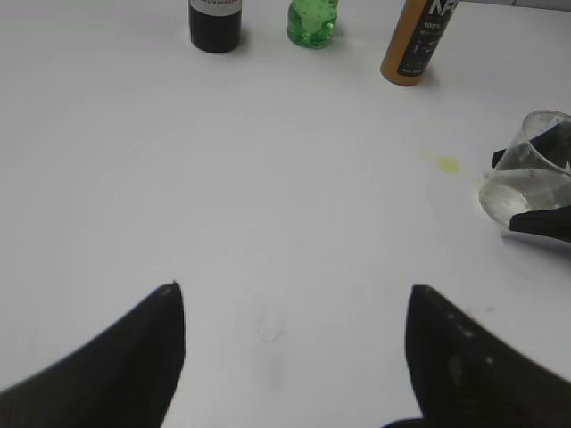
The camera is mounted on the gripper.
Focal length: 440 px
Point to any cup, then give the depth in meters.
(529, 175), 0.357 m
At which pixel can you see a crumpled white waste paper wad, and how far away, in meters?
Can't see any crumpled white waste paper wad.
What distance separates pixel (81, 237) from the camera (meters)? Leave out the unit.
0.350
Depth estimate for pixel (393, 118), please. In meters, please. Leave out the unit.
0.467
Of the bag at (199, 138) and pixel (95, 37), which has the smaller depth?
Not in the image.
